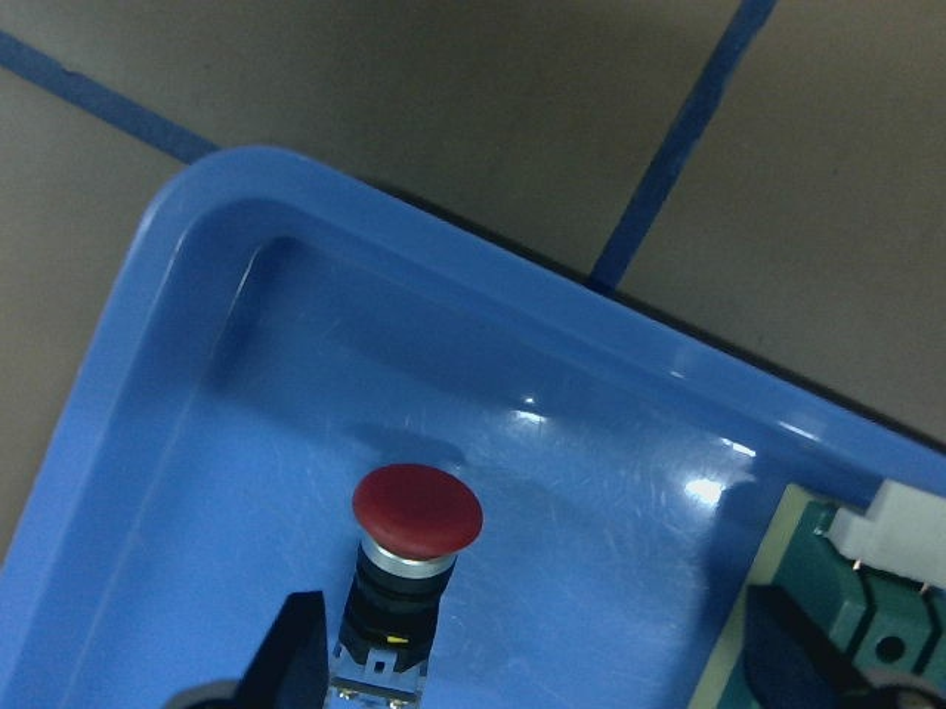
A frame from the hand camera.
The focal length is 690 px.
The red cap at pixel column 416, row 510 measures 3.6 centimetres across.
The red cap at pixel column 416, row 510 lies at roughly 19.1 centimetres from the camera.
